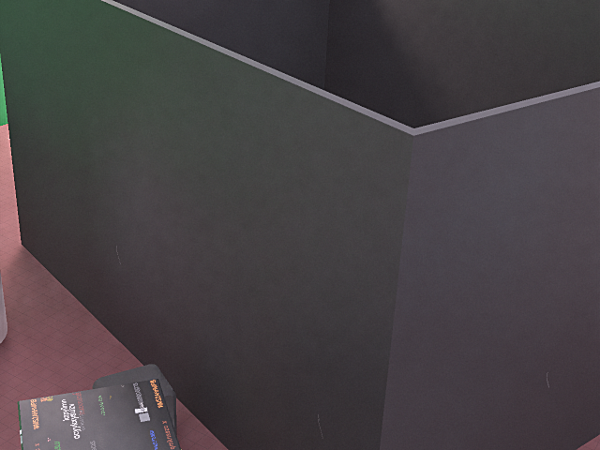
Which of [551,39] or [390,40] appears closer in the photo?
[551,39]

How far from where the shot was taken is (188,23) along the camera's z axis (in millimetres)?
692

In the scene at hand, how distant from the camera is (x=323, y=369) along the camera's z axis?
38.6cm

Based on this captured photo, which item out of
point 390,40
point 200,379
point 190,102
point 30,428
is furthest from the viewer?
point 390,40

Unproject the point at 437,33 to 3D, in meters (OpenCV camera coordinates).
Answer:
(0.107, -0.149, 0.681)

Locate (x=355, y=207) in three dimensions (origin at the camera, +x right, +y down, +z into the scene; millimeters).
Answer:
(22, -7, 340)

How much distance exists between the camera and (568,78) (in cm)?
59.7

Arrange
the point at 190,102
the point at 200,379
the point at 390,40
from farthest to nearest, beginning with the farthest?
the point at 390,40 → the point at 200,379 → the point at 190,102

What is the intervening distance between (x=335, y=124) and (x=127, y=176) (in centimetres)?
19.6

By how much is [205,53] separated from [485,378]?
7.68 inches

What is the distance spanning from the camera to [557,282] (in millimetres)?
408

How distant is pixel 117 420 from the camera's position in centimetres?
37.9

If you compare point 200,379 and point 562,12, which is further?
point 562,12

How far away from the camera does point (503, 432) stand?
1.415 feet

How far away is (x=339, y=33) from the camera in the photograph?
77.2 cm

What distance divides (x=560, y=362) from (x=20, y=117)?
0.396 meters

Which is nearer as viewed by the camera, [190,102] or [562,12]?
[190,102]

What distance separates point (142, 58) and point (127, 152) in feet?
0.205

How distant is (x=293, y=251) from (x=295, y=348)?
0.048 metres

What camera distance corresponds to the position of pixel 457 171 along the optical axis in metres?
0.328

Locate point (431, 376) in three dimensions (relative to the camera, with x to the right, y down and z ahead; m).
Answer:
(0.056, 0.064, 0.371)

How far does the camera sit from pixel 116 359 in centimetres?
55.1

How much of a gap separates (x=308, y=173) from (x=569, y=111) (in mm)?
110
